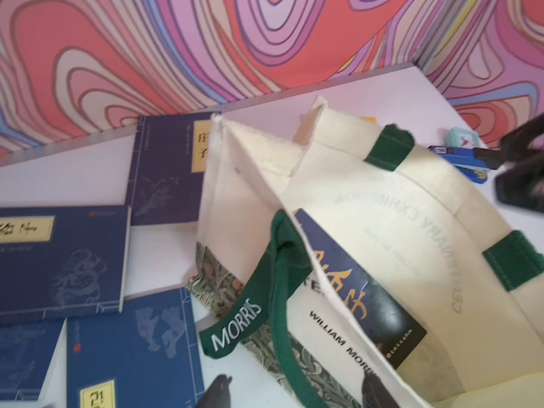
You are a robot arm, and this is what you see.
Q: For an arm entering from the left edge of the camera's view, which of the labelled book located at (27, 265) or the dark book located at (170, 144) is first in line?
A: the labelled book
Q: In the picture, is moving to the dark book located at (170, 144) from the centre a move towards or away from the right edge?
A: away from
